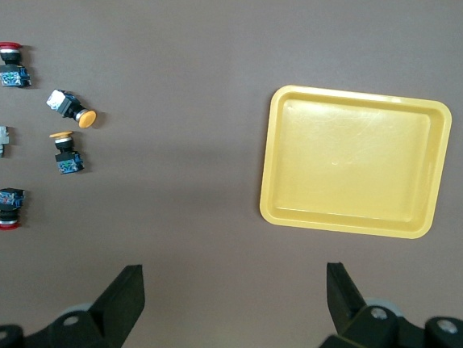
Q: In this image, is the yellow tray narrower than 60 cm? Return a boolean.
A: True
